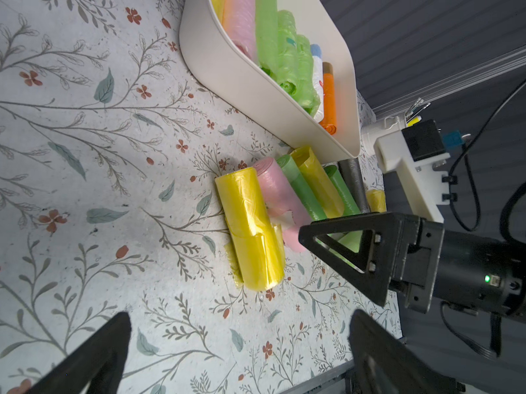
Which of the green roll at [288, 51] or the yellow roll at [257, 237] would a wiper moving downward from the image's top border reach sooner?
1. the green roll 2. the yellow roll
1.

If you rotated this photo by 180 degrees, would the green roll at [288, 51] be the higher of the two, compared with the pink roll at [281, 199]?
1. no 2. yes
1.

